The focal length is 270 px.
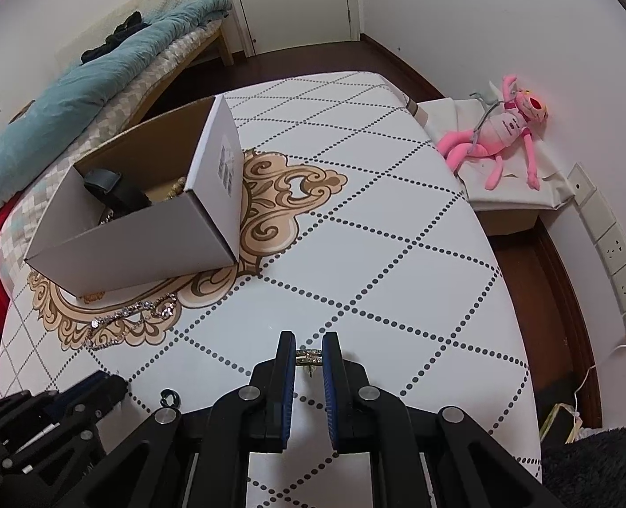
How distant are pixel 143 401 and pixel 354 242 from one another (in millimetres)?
177

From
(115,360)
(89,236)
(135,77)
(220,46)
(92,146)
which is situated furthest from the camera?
(220,46)

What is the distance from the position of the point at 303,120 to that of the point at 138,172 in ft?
0.581

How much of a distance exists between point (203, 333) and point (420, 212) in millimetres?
167

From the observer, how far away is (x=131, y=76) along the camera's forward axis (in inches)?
20.78

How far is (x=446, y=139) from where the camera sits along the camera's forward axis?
0.567 meters

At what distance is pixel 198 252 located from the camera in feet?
0.525

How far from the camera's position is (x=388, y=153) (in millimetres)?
222

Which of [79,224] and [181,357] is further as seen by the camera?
[79,224]

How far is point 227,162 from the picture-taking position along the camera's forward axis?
180mm

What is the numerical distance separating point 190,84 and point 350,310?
7.127 feet

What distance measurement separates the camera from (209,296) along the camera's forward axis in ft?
0.555

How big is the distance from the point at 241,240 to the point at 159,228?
0.212 feet

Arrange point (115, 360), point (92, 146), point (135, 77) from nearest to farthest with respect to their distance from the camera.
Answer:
point (115, 360), point (92, 146), point (135, 77)

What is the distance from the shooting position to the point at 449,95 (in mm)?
910

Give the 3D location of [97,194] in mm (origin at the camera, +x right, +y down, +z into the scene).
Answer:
(-208, -62, 201)

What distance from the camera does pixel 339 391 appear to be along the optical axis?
0.074m

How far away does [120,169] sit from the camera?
212 mm

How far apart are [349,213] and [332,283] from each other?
2.18 inches

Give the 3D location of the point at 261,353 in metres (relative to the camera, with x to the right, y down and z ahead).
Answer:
(-0.029, 0.056, 0.146)

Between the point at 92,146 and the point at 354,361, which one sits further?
the point at 92,146

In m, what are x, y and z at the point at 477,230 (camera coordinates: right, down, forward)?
(0.118, -0.018, 0.171)
